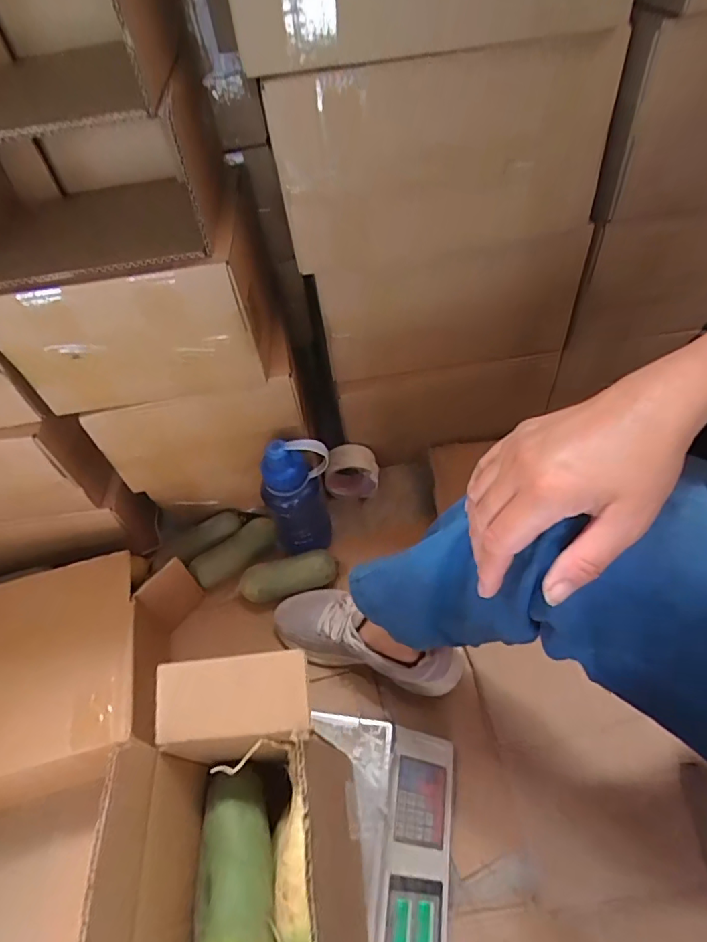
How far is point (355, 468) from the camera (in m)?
0.823
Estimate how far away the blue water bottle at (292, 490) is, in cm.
71.8
